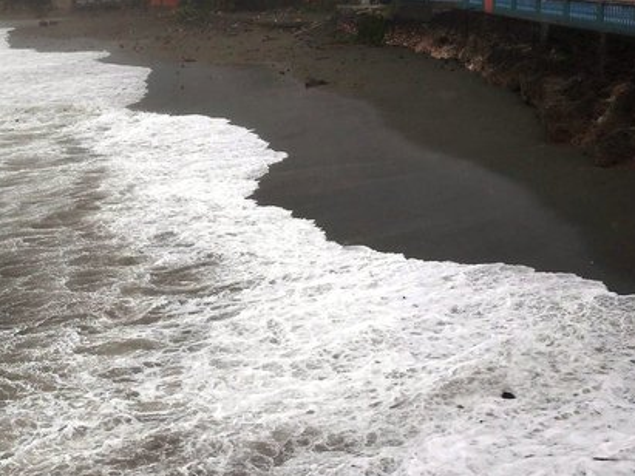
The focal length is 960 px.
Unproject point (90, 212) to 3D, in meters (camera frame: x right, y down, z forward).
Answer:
(-3.54, -0.39, 14.76)

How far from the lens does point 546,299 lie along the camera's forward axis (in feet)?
36.1

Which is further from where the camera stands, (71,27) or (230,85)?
(71,27)

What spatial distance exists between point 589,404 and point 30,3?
68888mm

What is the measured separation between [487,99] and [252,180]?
25.3 ft

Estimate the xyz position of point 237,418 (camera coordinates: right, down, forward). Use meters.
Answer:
(-0.71, 1.55, 8.47)

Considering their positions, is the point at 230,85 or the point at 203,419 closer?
the point at 203,419

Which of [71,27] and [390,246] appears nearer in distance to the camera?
[390,246]

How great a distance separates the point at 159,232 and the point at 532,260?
5102 millimetres

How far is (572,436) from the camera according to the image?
26.5ft

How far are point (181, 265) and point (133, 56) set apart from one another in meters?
27.0

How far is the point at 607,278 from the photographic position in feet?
38.3

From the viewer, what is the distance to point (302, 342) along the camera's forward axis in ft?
32.9

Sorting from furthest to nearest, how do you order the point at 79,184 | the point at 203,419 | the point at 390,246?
the point at 79,184 → the point at 390,246 → the point at 203,419

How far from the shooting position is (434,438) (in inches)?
319

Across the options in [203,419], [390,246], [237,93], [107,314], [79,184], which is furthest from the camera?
[237,93]

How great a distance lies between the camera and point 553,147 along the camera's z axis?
57.8 feet

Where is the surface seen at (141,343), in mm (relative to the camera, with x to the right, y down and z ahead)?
(-1825, 1091, 9933)

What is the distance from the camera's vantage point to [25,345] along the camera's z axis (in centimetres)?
980

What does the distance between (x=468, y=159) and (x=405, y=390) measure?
29.5ft

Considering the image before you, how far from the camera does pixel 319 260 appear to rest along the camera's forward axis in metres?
12.7

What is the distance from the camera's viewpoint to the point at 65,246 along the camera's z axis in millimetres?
13063

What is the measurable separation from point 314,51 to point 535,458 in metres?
26.3
